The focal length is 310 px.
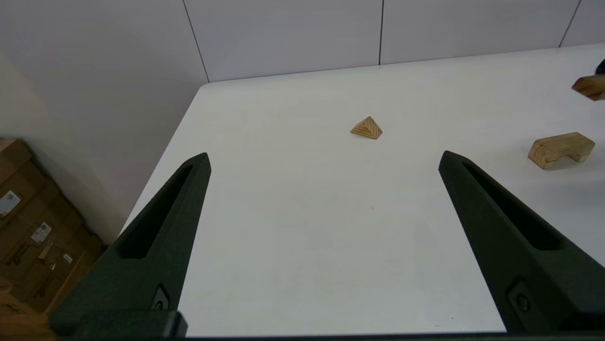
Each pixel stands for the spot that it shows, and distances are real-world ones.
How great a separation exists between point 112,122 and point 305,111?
55.3 centimetres

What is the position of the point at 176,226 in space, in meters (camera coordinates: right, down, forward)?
(-0.035, 0.014, 0.082)

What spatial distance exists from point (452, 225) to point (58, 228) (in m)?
1.177

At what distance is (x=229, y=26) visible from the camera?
638mm

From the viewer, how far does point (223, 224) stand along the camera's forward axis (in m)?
0.382

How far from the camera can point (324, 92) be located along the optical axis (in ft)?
2.048

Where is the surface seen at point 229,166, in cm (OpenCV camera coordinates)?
(-11.9, -1.2, 46.8)

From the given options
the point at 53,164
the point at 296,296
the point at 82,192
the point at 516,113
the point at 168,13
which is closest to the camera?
the point at 296,296

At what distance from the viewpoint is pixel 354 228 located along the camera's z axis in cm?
35.9

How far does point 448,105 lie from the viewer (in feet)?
1.787

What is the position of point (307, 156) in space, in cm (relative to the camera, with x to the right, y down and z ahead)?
(0.1, -2.9, 47.0)

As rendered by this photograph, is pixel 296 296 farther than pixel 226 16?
No

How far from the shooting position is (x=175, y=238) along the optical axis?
0.081 m

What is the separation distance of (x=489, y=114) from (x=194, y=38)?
60.0cm

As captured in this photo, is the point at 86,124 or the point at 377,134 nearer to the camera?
the point at 377,134

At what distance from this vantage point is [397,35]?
658 millimetres

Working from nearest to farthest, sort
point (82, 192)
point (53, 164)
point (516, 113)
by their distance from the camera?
point (516, 113), point (53, 164), point (82, 192)

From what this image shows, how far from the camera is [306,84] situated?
65.9 centimetres

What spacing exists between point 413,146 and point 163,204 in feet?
1.418

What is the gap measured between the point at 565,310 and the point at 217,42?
71.8cm

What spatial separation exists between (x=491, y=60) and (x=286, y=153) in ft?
1.732

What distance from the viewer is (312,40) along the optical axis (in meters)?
0.661
